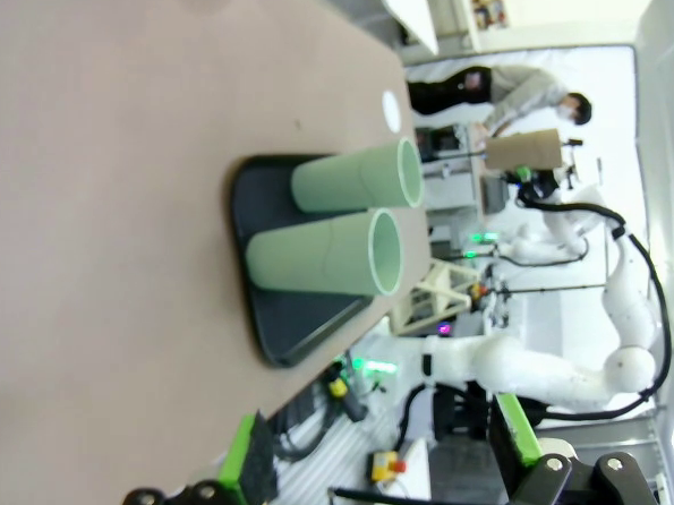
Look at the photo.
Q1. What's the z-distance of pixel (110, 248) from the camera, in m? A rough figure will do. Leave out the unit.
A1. 0.31

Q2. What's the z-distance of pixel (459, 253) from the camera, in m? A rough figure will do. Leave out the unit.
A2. 2.24

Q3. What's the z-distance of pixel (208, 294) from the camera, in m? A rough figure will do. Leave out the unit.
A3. 0.41

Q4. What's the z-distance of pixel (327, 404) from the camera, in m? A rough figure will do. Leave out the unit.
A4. 0.87

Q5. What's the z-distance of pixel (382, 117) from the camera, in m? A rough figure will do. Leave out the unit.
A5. 0.87

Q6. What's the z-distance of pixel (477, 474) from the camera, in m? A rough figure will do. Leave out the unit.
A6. 2.91

